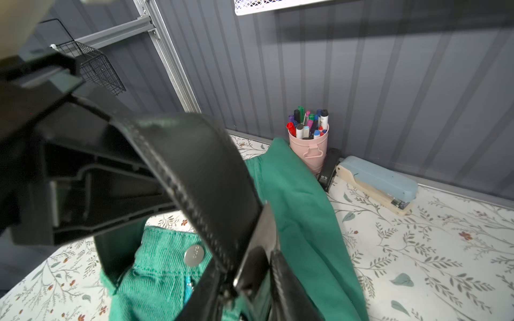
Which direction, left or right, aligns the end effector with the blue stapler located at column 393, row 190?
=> right
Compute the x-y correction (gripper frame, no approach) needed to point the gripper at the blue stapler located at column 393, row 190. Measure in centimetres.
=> right: 27.4 centimetres and down: 11.8 centimetres
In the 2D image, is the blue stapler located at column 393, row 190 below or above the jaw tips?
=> above
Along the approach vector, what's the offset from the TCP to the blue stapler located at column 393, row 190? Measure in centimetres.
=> 22.1 centimetres
